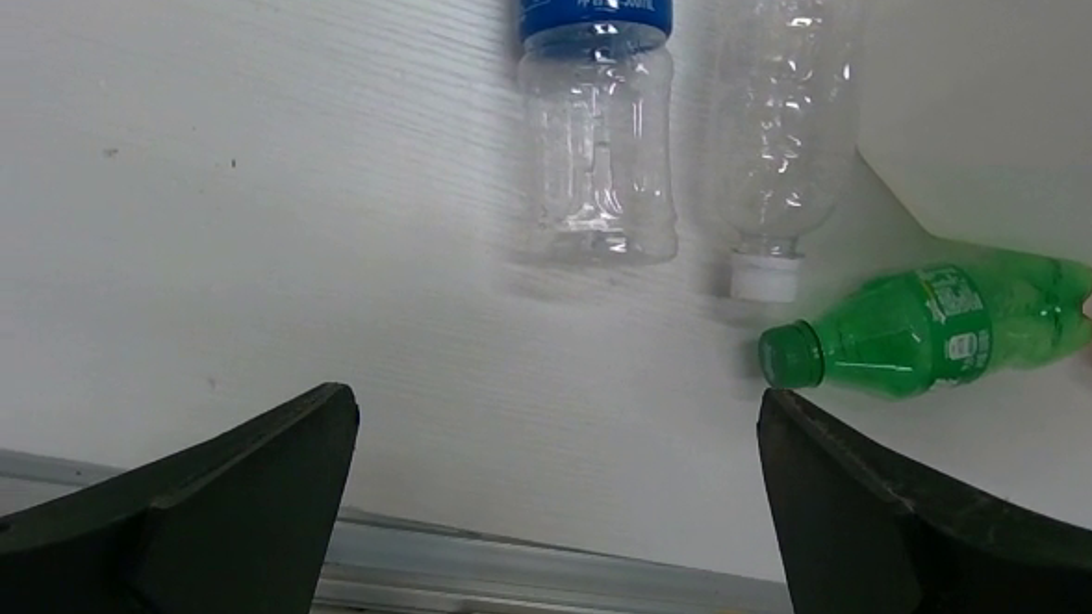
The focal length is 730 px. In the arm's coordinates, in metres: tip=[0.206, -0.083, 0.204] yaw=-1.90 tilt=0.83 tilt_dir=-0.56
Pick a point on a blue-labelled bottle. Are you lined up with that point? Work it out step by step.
Blue-labelled bottle: pixel (594, 73)
Spot straight below the gripper: (470, 320)
Offset right in the image: about 0.051 m
Offset up in the image: about 0.107 m
Image right, in the arm's axes = (cos(yaw), sin(yaw)) = (cos(-1.90), sin(-1.90)) = (-0.323, -0.946)
Image up, in the arm's axes = (-sin(yaw), cos(yaw)) = (0.946, -0.323)
Move = offset right * image right + offset up * image up = 0.051 * (-0.323, -0.946) + 0.107 * (0.946, -0.323) = (0.085, -0.083) m
Goal = tip + move = (0.206, -0.083) + (0.085, -0.083) = (0.291, -0.166) m
Distance to move = sqrt(0.085^2 + (-0.083)^2) = 0.119 m
Lined up (within 0.02 m)? 0.119 >= 0.02, so no
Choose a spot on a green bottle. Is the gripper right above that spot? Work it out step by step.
Green bottle: pixel (927, 332)
Spot straight below the gripper: (470, 320)
Offset right in the image: about 0.194 m
Offset up in the image: about -0.004 m
Image right, in the arm's axes = (cos(yaw), sin(yaw)) = (cos(-1.90), sin(-1.90)) = (-0.323, -0.946)
Image up, in the arm's axes = (-sin(yaw), cos(yaw)) = (0.946, -0.323)
Move = offset right * image right + offset up * image up = 0.194 * (-0.323, -0.946) + (-0.004) * (0.946, -0.323) = (-0.066, -0.182) m
Goal = tip + move = (0.206, -0.083) + (-0.066, -0.182) = (0.140, -0.265) m
Distance to move = sqrt((-0.066)^2 + (-0.182)^2) = 0.194 m
Lined up (within 0.02 m)? 0.194 >= 0.02, so no
